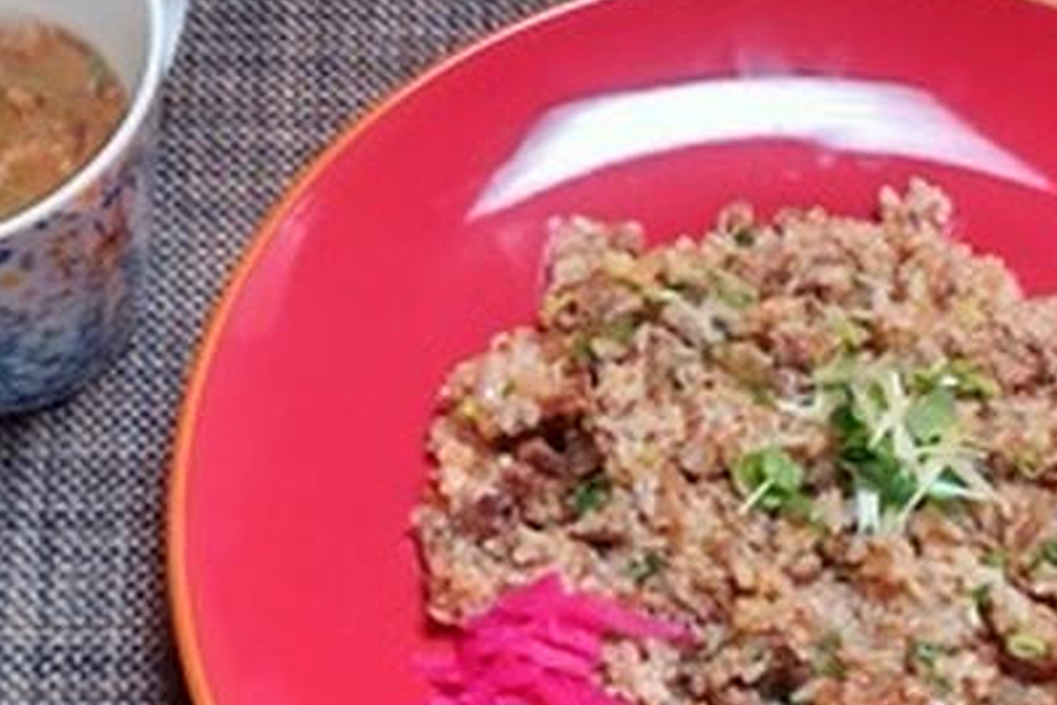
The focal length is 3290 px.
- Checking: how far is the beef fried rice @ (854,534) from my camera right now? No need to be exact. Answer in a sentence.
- The image puts the beef fried rice @ (854,534) at a depth of 25 inches.
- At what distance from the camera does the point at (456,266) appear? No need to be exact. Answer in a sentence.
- By my estimate, the point at (456,266) is 26 inches from the camera.
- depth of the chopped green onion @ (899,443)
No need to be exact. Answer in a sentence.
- The chopped green onion @ (899,443) has a depth from the camera of 25 inches.
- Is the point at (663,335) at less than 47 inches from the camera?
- Yes
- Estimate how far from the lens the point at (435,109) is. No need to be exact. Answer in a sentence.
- The z-distance from the camera to the point at (435,109) is 26 inches.
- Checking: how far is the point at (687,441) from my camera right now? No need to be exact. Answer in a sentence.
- Seen from the camera, the point at (687,441) lies at a depth of 25 inches.
